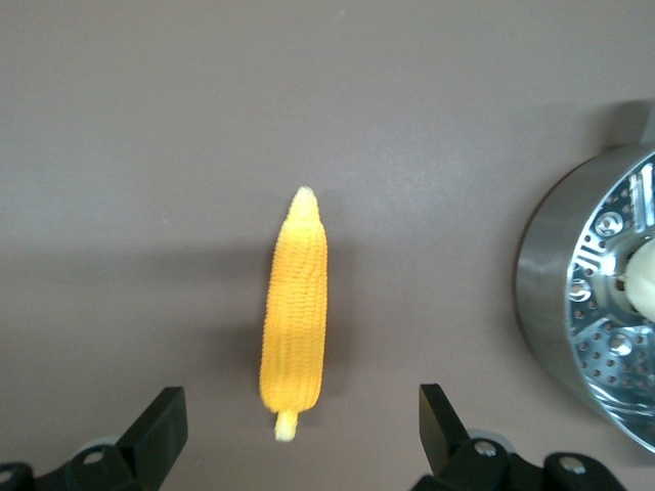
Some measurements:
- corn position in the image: (295, 312)
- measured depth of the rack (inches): Not found
